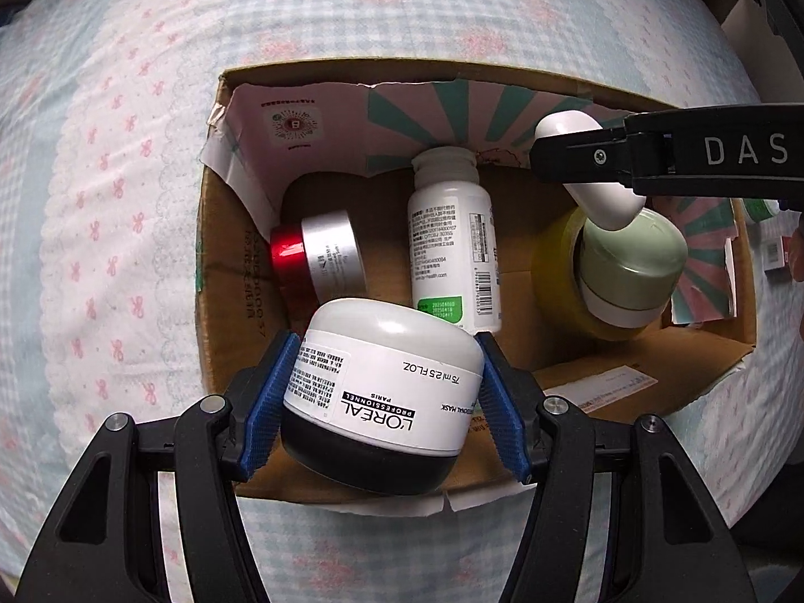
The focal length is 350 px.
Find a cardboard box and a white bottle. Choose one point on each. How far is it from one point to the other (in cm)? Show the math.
Cardboard box: pixel (239, 305), depth ≈ 13.3 cm
White bottle: pixel (449, 211), depth ≈ 17.5 cm
Offset in the image plane ≈ 10.2 cm
Depth offset = 17.5 - 13.3 = 4.2 cm
Total distance = √(offset in the image plane² + depth offset²) = √(10.2² + 4.2²) = 11.0 cm
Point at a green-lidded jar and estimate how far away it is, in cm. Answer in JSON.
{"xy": [628, 272], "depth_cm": 14.6}
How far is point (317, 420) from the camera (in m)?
0.076
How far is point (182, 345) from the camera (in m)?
0.192
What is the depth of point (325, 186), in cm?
21.2
